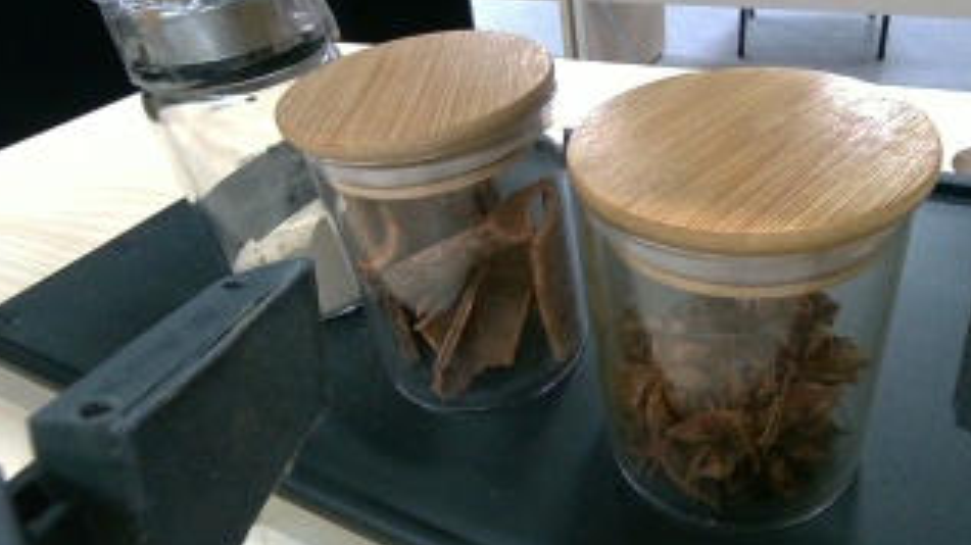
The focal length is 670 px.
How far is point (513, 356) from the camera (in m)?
0.180
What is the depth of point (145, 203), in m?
0.336
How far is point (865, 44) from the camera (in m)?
2.127
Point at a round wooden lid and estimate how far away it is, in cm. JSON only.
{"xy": [745, 160], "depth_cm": 11.8}
